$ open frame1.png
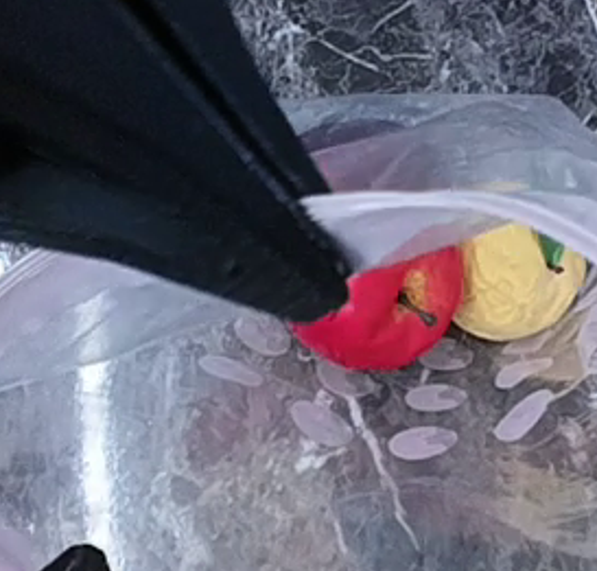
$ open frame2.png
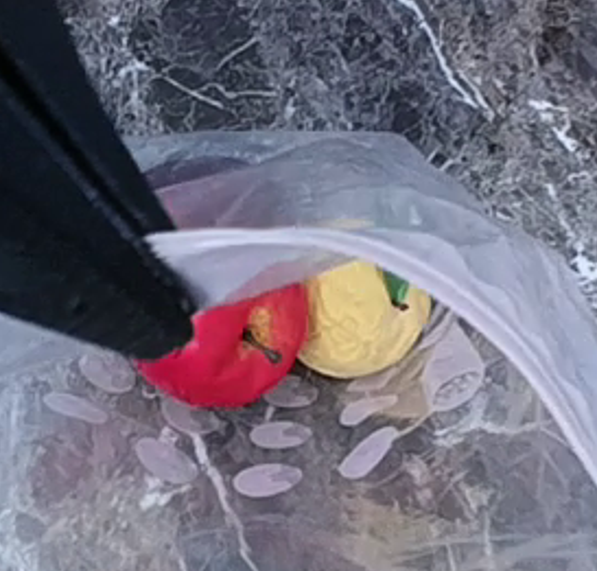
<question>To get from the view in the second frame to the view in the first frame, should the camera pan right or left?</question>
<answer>left</answer>
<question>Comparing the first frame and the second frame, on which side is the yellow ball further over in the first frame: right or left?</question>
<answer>right</answer>
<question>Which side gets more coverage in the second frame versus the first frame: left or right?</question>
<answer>right</answer>
